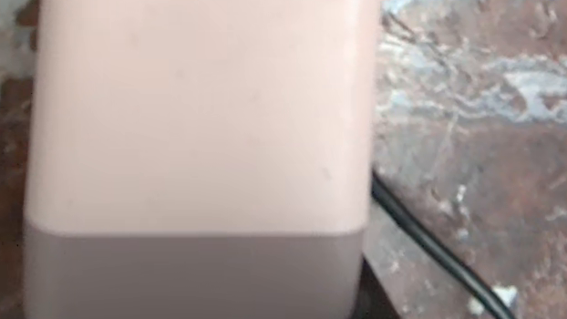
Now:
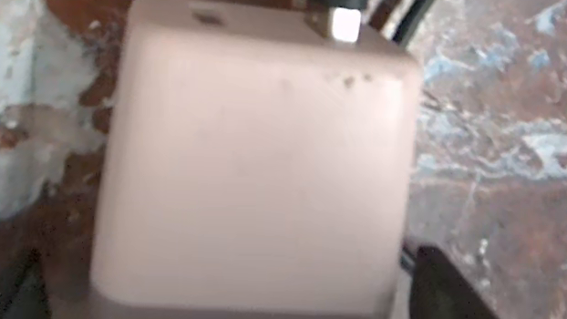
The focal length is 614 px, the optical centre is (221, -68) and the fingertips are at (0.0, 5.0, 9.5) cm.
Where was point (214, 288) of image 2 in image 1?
[156, 203]
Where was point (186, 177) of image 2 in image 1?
[116, 85]
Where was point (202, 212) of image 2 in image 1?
[141, 117]
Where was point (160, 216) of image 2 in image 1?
[91, 131]
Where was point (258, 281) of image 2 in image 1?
[205, 196]
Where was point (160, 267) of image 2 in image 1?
[95, 190]
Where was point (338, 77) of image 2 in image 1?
out of view
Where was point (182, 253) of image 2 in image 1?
[118, 174]
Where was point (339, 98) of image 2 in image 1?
out of view
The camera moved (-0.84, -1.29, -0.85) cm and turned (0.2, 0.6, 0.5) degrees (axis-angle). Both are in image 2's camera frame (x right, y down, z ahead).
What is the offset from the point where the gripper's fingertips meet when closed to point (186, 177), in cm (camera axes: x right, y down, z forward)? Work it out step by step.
In image 1: (116, 85)
Lens distortion: small
With the camera's turn undone = (116, 85) rotated by (-0.2, -0.6, -0.5) degrees = (111, 89)
Shift in y = 89 - 177 = -88 px
Pixels from centre = 89 - (-68) = 157 px
Depth = (focal length × move down - pixels from centre × move ahead) / shift = (614 × (-1.29) - 157 × (-0.85)) / (-88) = (-792.06 - (-133.45)) / (-88) = -658.61 / (-88) = 7.5 cm
Right of the camera ≈ -0.4 cm
Down from the camera ≈ 2.8 cm
Offset = (right, down, depth) - fingertips = (-0.4, 2.8, 7.5) - (0.0, 5.0, 9.5) = (-0.4, -2.2, -2.0) cm
Between the fingers? no
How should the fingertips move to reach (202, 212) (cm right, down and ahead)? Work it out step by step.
In image 1: (141, 117)
Lens distortion: small, but non-square pixels can throw off triangulation
Estimated depth ≈ 7.8 cm
Right of the camera ≈ -0.2 cm
Down from the camera ≈ 3.4 cm
Offset = (right, down, depth) - fingertips = (-0.2, 3.4, 7.8) - (0.0, 5.0, 9.5) = (-0.2, -1.6, -1.7) cm
Between the fingers? no
